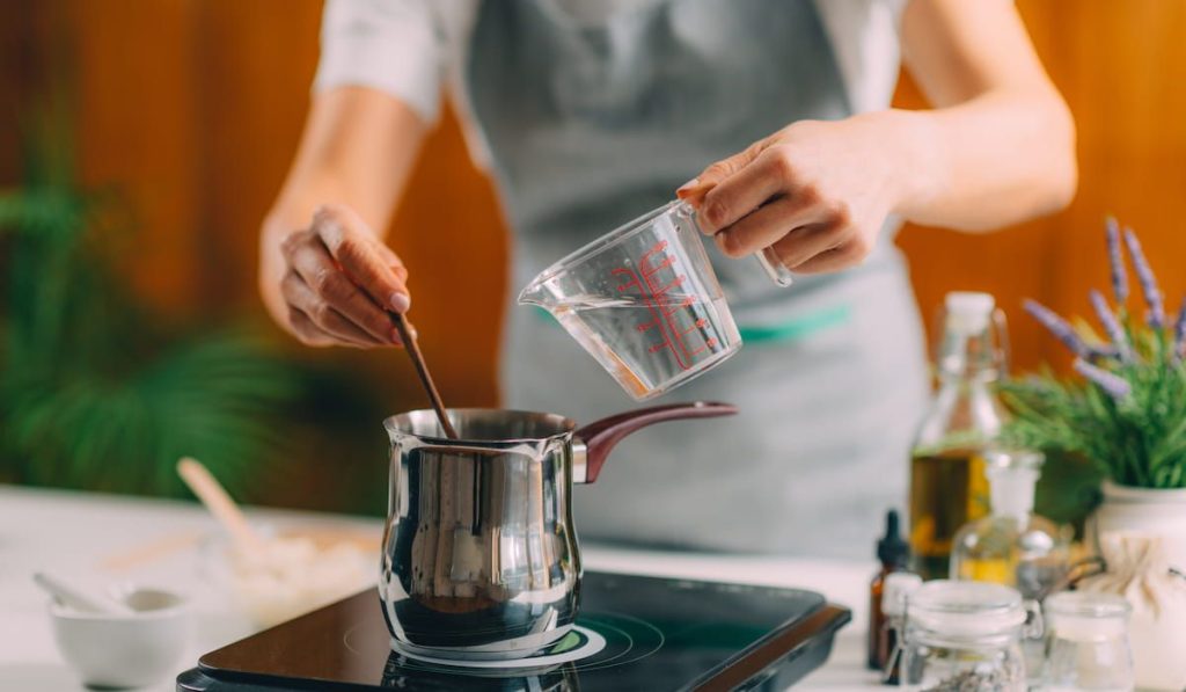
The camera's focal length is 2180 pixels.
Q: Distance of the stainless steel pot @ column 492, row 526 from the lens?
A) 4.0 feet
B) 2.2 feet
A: A) 4.0 feet
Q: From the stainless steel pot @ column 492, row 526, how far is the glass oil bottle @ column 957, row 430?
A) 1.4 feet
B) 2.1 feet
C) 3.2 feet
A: A) 1.4 feet
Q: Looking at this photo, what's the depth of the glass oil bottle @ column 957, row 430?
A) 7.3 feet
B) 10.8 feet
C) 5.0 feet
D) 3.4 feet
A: C) 5.0 feet
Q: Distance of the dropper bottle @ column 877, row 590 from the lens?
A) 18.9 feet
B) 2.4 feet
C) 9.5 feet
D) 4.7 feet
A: D) 4.7 feet
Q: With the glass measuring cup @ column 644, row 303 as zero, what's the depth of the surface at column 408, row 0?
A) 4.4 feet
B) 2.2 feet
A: B) 2.2 feet
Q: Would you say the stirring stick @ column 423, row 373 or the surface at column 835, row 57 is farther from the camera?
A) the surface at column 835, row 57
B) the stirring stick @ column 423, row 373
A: A) the surface at column 835, row 57
